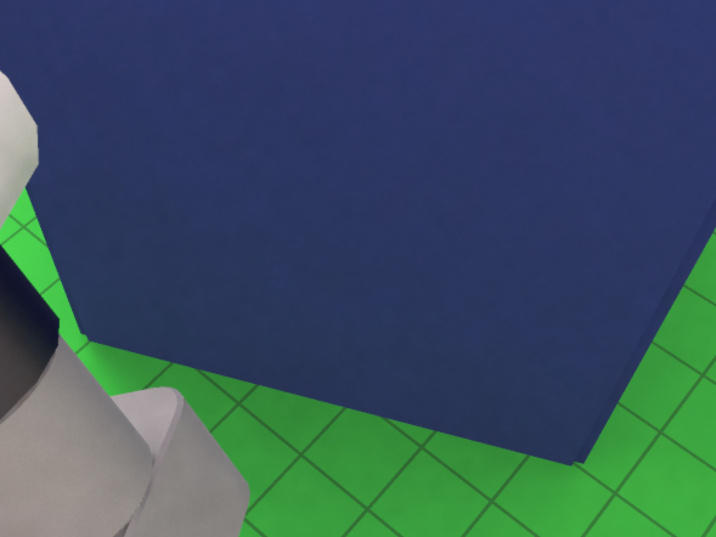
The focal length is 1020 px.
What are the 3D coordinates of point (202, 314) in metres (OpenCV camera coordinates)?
(-0.090, 0.026, 0.588)

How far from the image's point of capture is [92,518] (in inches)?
12.86

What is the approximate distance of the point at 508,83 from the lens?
14.97 inches

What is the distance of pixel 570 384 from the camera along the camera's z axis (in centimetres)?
54.6

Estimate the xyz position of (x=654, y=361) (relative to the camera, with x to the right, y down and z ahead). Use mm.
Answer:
(190, 60, 667)

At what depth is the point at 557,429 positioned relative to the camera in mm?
591

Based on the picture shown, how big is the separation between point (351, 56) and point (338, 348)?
229 millimetres

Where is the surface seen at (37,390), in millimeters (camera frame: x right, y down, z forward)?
(-98, 37, 308)

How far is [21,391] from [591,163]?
232mm

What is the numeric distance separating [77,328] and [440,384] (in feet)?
0.810

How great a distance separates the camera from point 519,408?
0.583 meters

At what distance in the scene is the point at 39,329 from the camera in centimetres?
30.9

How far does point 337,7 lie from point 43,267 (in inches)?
15.45

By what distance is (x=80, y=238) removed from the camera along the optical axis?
0.554 m

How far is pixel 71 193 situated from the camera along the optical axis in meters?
0.519

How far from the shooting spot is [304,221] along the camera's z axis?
48.6 centimetres
